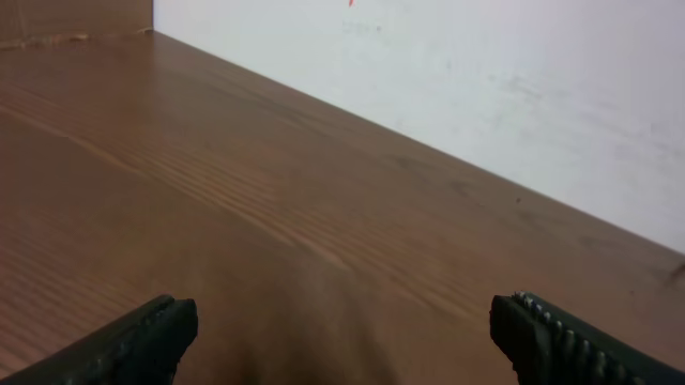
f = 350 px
estimated 3D distance, the spot at (595, 137) to the spot at (466, 344): 42 cm
estimated depth of the spot at (553, 190): 58 cm
the spot at (520, 44) depth (from camera): 50 cm
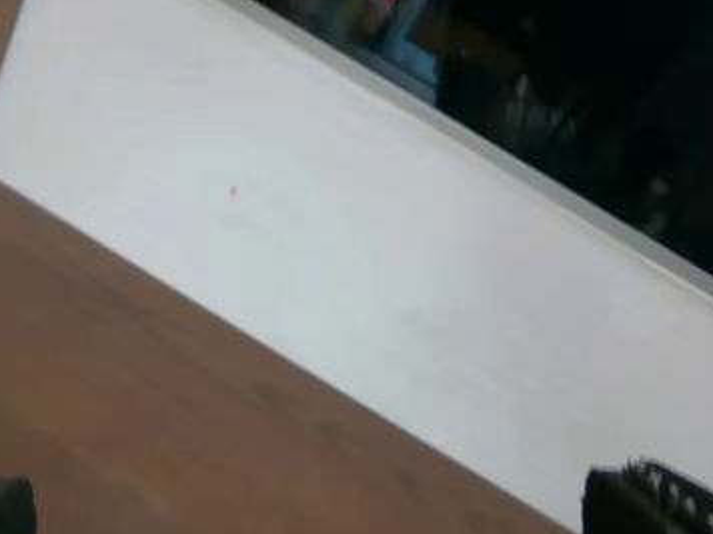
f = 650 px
estimated 3D distance, the spot at (673, 83) to the spot at (269, 421): 67 cm
estimated depth of the spot at (521, 417): 87 cm
the spot at (407, 265) depth (from camera): 83 cm
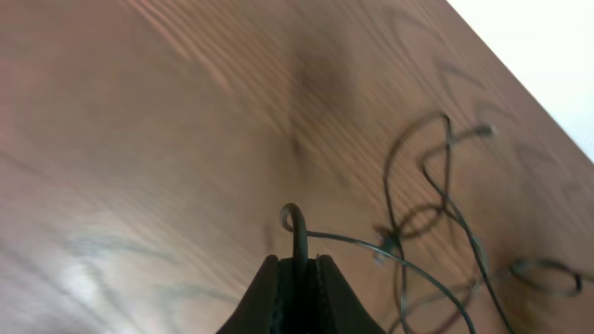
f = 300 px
estimated 3D distance, the spot at (192, 171) to the spot at (505, 192): 48 cm
estimated depth of the spot at (192, 171): 33 cm
the spot at (65, 226) depth (from camera): 29 cm
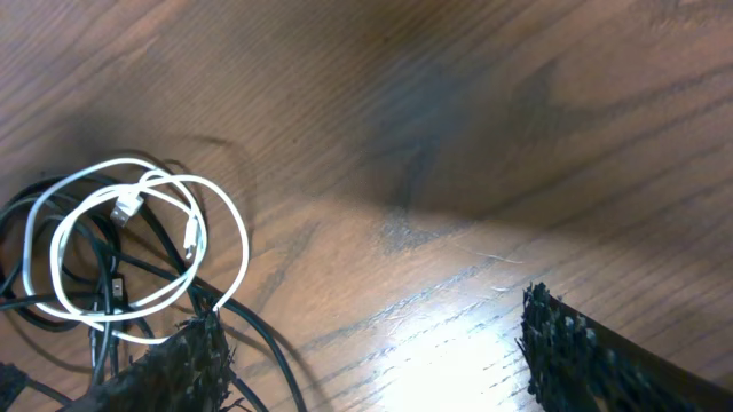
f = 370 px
estimated 3D distance, the spot at (502, 240) to the spot at (291, 163): 13 cm
estimated depth of the spot at (660, 208): 17 cm
the spot at (641, 133) depth (from camera): 18 cm
